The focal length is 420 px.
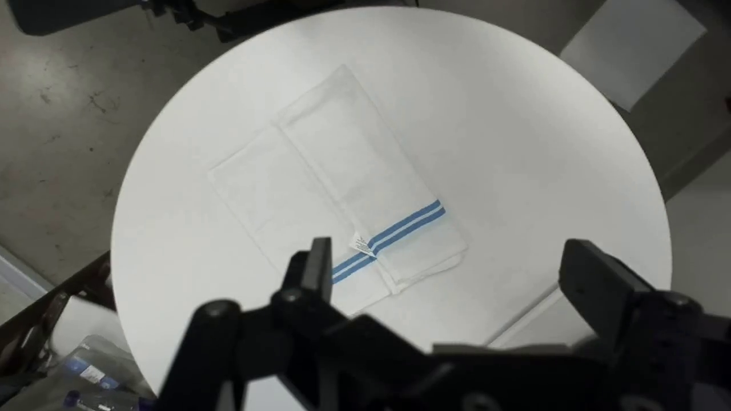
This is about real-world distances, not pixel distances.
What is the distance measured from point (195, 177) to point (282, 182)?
0.458 ft

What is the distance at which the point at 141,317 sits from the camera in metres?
0.738

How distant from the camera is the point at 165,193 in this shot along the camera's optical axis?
67.2 cm

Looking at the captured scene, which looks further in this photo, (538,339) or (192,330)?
(538,339)

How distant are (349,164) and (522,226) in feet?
0.917

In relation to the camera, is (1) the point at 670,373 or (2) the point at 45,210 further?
(2) the point at 45,210

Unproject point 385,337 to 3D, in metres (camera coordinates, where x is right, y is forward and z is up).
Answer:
(0.004, 0.092, -0.029)

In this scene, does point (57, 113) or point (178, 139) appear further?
point (57, 113)

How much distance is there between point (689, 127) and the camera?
1386mm

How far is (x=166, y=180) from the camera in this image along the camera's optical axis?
0.665 m

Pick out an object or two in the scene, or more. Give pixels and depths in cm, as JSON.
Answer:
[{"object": "small white tag", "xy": [361, 244], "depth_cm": 65.1}]

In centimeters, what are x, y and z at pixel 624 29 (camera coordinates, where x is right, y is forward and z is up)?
(79.2, 129.0, 54.3)

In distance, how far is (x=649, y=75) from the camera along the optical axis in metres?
1.319

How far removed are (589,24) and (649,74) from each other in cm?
25.1

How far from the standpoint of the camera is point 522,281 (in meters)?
0.662

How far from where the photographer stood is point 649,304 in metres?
0.115

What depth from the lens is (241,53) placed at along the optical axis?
60.6cm

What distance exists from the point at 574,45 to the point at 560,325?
100.8 cm
